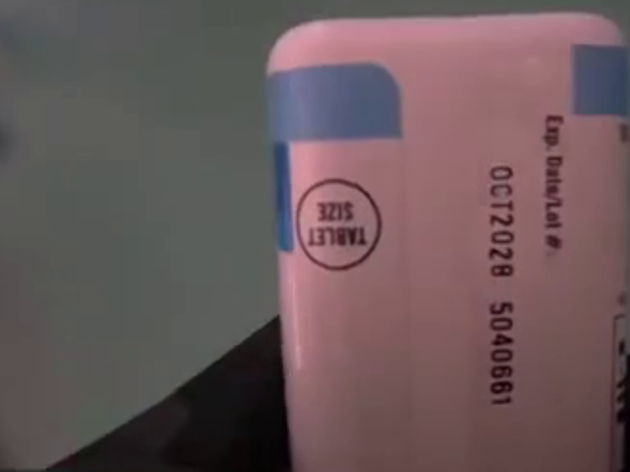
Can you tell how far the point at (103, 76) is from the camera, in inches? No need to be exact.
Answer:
13 inches
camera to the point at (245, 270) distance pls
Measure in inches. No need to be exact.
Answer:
10 inches
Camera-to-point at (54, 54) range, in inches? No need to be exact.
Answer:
15 inches
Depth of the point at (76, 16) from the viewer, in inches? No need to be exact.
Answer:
14 inches
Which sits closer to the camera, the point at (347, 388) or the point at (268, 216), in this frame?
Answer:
the point at (347, 388)
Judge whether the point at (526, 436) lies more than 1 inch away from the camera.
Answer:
yes
